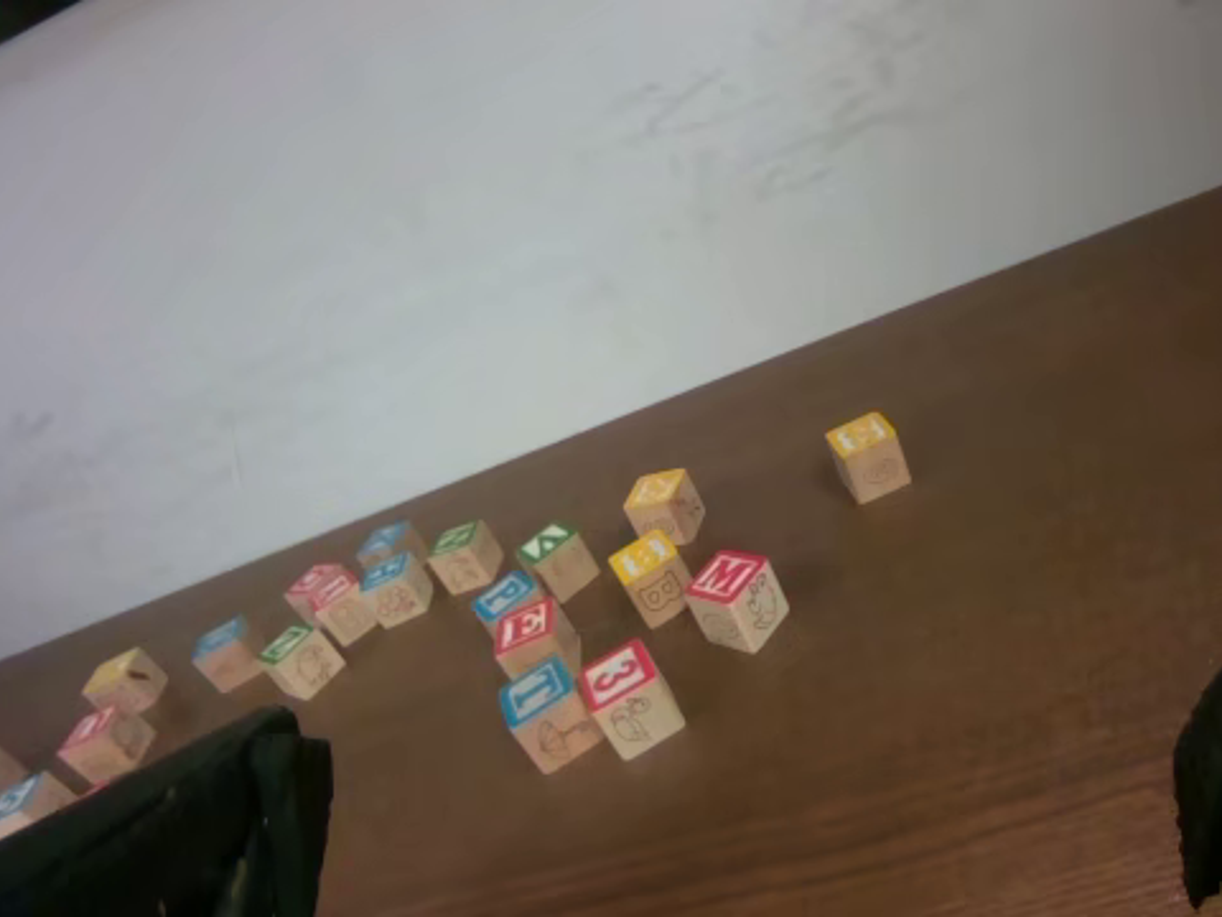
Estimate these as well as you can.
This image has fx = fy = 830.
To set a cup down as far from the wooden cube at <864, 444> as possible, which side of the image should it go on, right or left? left
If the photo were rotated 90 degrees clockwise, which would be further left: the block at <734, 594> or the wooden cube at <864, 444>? the block
